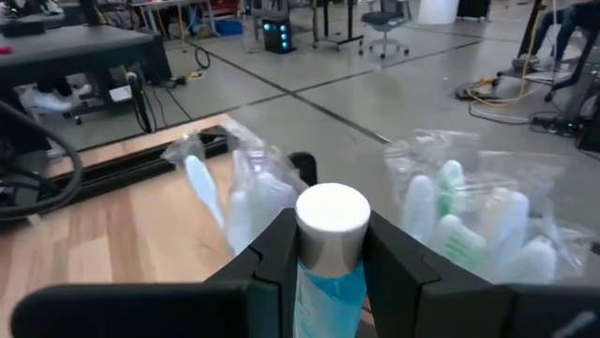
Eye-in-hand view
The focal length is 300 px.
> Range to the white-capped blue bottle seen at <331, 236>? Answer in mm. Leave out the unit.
85
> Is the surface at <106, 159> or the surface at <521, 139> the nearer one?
surface at <106, 159>
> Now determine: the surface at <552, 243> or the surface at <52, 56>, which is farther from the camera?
surface at <52, 56>
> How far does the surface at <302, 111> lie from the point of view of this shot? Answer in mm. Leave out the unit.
2827
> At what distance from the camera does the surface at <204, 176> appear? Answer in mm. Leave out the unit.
193
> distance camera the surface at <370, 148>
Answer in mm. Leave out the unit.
2202
